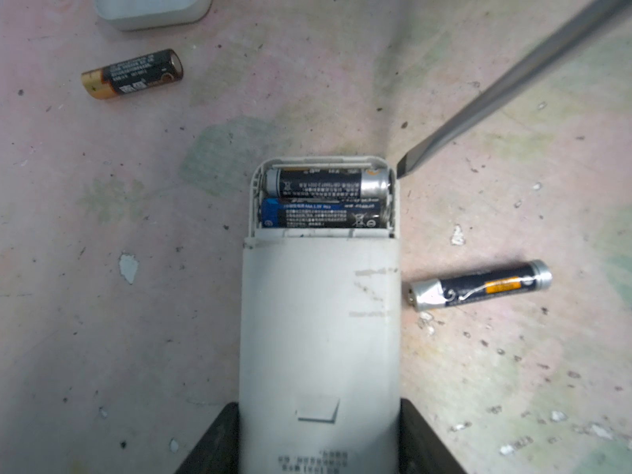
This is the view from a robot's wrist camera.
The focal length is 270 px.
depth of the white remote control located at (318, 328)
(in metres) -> 0.083 metres
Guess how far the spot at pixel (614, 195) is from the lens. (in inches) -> 3.7 inches
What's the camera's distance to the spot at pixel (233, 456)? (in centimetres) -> 7.7 centimetres
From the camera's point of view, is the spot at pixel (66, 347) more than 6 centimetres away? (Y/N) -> Y
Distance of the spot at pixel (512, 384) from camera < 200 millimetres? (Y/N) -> Y
